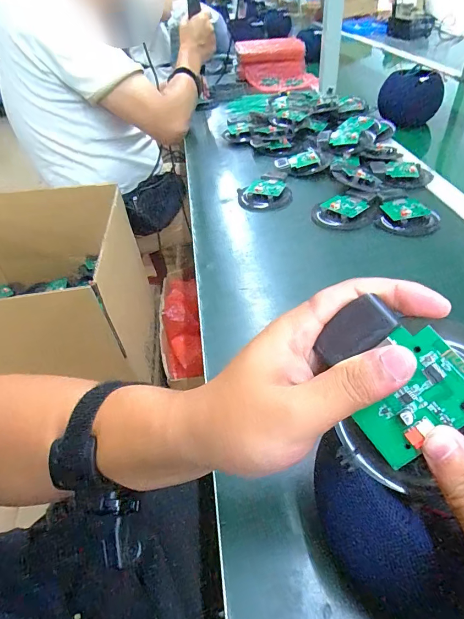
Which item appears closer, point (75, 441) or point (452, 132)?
point (75, 441)

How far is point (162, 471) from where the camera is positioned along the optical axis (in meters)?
0.231

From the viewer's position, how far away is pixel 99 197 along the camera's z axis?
832mm

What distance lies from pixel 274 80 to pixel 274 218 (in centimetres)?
85.5

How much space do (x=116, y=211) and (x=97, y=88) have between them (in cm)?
24.7

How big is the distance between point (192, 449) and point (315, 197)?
51.3 centimetres

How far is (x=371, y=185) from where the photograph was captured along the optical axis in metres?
0.593

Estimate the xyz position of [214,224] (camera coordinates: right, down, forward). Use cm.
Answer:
(-2.7, -13.5, 59.3)

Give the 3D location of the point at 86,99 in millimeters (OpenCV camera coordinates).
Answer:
(-308, -446, 807)

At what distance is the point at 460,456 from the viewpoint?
0.156 meters

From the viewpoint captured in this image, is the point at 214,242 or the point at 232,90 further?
the point at 232,90

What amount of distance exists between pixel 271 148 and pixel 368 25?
55.82 inches

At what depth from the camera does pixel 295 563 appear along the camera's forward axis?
248mm

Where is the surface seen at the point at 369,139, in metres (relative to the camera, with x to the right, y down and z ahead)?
(0.261, -0.322, 0.697)

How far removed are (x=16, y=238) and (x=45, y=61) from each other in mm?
382

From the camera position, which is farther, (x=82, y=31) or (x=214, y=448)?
(x=82, y=31)

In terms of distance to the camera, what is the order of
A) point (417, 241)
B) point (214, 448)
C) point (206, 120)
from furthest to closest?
point (206, 120) → point (417, 241) → point (214, 448)

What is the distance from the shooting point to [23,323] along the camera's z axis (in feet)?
1.970

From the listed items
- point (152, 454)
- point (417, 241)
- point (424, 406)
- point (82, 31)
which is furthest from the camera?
point (82, 31)

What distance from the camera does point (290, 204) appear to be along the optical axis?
61.8 centimetres

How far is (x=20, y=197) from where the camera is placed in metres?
0.833

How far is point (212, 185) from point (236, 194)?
0.064 m

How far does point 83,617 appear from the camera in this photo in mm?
340
